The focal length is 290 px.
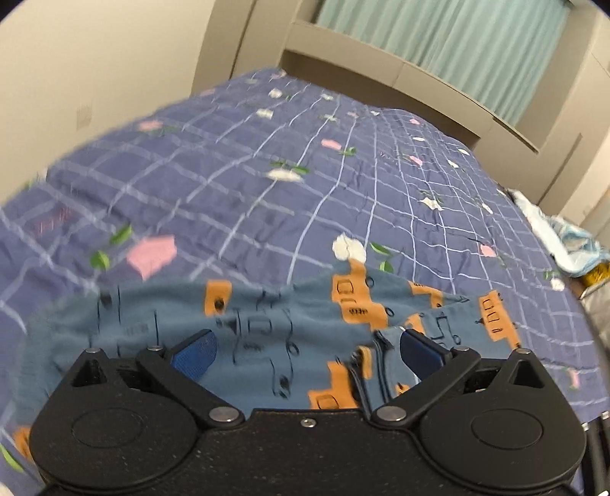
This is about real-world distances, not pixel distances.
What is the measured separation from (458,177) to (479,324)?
568mm

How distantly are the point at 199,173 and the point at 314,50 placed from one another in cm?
156.2

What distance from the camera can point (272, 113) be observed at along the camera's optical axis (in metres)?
0.572

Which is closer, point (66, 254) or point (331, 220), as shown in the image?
point (66, 254)

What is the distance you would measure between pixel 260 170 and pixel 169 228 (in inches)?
6.69

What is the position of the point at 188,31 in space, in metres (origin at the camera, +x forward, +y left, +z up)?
(1.136, 0.704, 1.353)

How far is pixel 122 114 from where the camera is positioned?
1041mm

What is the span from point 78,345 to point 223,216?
193 mm

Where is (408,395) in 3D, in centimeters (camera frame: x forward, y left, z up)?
(6.8, -2.7, -3.5)

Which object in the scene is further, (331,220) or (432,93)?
(432,93)

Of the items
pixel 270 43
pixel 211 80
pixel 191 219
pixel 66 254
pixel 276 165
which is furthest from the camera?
pixel 211 80

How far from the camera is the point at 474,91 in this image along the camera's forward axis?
1.625 metres

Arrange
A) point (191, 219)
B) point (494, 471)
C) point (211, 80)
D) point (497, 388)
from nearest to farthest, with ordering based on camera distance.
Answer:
point (494, 471) → point (497, 388) → point (191, 219) → point (211, 80)

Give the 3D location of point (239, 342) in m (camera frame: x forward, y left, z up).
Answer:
(0.167, 0.042, -0.048)

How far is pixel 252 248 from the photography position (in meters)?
0.260

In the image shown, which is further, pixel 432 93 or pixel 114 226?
pixel 432 93

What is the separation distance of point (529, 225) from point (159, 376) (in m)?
0.857

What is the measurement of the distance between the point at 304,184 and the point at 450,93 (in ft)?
5.302

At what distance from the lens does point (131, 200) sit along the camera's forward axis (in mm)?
244

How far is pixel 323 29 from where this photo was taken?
125.0cm

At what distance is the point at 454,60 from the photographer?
151.4cm

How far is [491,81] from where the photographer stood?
5.003ft

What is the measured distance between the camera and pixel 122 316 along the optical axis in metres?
0.135
